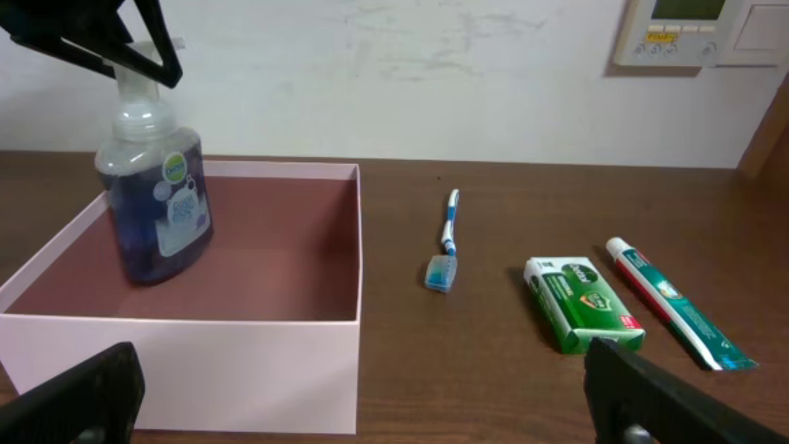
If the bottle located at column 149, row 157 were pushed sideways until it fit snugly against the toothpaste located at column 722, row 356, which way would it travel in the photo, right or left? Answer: right
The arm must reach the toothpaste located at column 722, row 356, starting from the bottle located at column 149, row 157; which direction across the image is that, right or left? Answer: right
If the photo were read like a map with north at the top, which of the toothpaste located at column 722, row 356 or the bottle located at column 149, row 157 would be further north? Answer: the bottle
